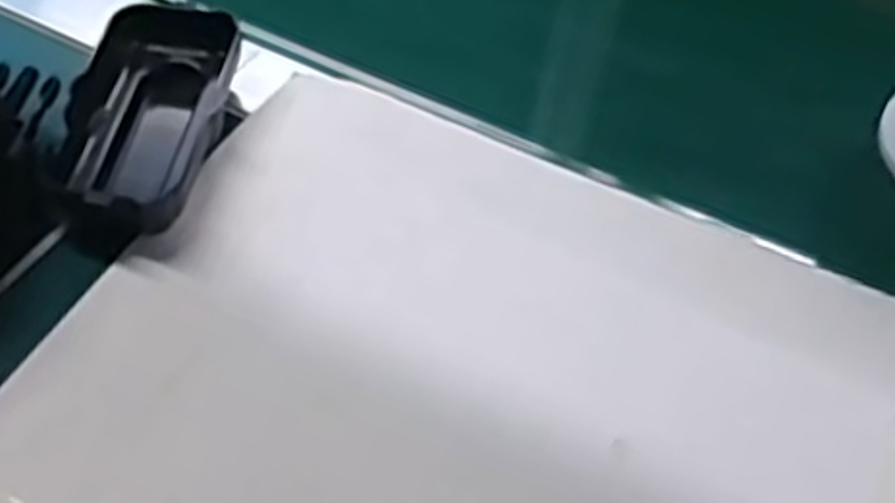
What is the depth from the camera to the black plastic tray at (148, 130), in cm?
43.3
